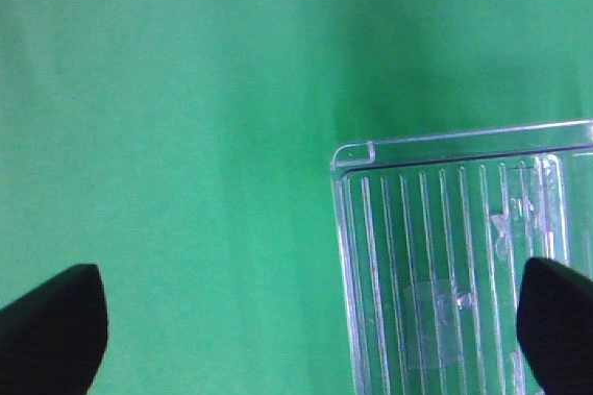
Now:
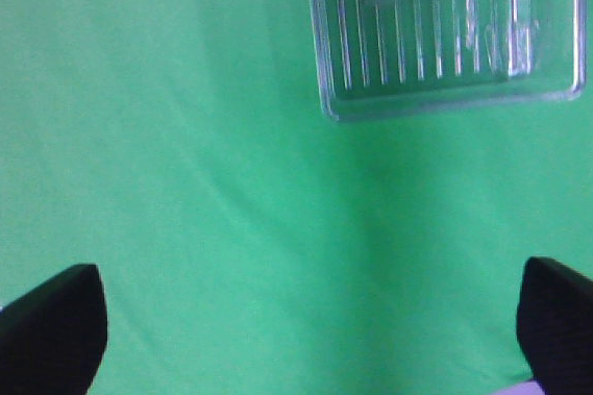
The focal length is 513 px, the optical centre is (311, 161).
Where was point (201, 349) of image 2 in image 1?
out of view
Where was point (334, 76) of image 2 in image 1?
out of view
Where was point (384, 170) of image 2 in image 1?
out of view
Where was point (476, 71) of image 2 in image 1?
out of view
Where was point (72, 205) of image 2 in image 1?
out of view
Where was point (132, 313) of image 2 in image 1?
out of view
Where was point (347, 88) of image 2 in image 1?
out of view
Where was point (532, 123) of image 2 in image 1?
out of view
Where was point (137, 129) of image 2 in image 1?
out of view
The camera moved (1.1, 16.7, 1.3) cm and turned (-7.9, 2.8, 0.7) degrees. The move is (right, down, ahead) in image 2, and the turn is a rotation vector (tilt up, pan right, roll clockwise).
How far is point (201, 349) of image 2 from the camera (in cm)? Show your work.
Match in image 1: out of view, so can't triangulate
Depth ≈ 34.7 cm
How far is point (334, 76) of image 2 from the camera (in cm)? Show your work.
Match in image 1: out of view, so can't triangulate
Depth ≈ 30.9 cm
